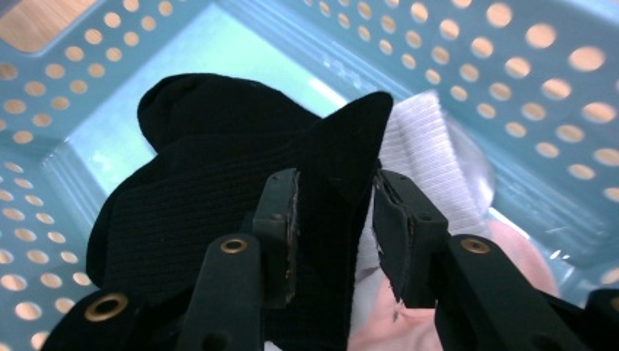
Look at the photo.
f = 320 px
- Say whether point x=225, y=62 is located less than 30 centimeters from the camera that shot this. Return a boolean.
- true
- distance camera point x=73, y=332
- 5.0 centimeters from the camera.
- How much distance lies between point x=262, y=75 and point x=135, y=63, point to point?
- Estimated: 9.0 centimeters.
